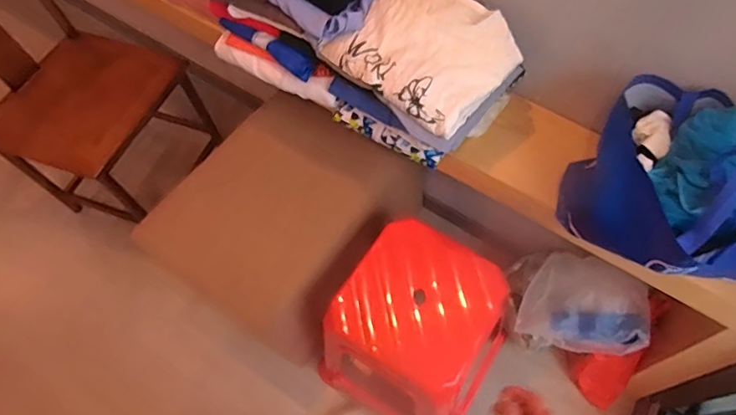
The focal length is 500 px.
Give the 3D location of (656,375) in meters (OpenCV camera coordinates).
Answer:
(0.591, 0.345, 0.978)

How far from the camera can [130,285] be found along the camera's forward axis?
1233 millimetres

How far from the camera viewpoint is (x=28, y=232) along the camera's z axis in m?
1.467

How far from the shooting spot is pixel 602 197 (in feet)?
2.196

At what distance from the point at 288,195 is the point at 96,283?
1.586ft

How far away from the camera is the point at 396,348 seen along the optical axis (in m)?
0.944

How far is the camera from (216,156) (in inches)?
43.76

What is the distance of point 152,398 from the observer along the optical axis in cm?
127.5

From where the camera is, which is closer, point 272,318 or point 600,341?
point 600,341

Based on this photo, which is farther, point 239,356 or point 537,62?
point 239,356

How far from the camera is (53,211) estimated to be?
1.438 metres

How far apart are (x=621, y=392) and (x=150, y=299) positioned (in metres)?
1.082

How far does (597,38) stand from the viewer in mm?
750

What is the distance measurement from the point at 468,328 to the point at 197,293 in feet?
2.082

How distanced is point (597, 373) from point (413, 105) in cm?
78.7

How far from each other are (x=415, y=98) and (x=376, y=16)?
150 millimetres

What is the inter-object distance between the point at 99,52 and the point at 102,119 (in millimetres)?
188

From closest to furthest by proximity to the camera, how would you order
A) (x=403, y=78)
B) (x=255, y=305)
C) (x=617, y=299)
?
(x=403, y=78), (x=617, y=299), (x=255, y=305)

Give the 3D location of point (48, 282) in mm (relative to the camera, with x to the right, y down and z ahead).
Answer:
(-729, 168, 1274)

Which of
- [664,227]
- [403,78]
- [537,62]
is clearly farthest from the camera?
[537,62]

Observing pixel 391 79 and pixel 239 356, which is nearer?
pixel 391 79

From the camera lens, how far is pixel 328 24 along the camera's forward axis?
2.403 feet

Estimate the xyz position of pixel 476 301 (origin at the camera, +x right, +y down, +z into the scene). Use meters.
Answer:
(0.211, 0.181, 0.953)
